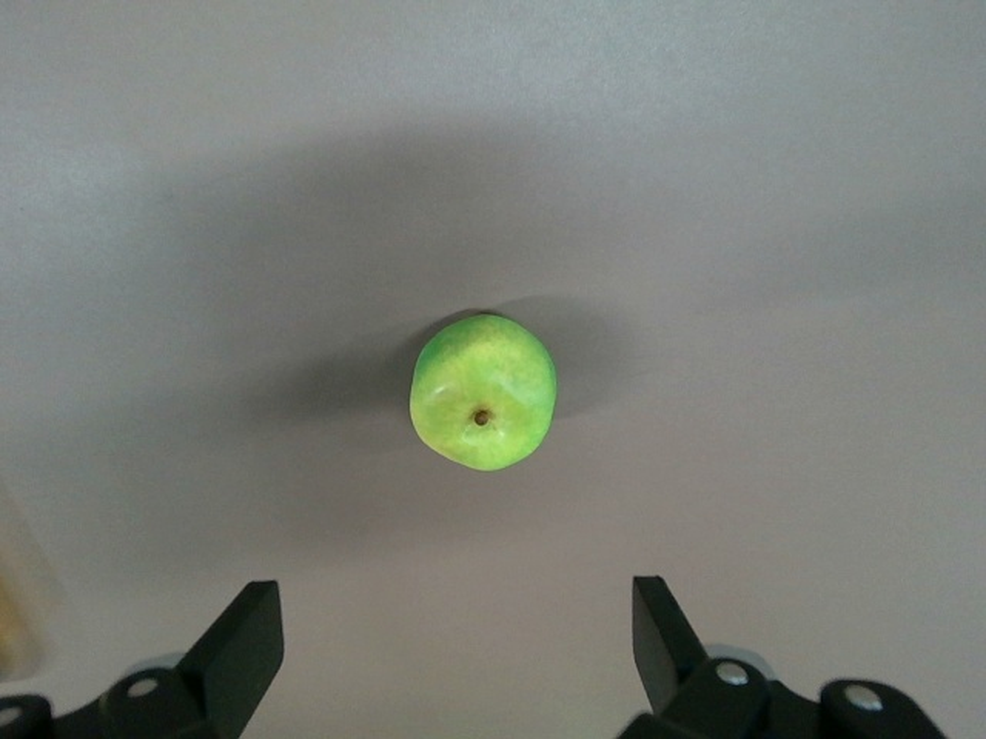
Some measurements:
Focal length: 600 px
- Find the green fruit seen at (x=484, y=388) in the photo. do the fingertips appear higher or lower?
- lower
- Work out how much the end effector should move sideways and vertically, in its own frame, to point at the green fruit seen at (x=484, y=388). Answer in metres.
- right 0.006 metres, up 0.036 metres
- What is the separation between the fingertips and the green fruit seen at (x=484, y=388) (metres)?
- ~0.141 metres
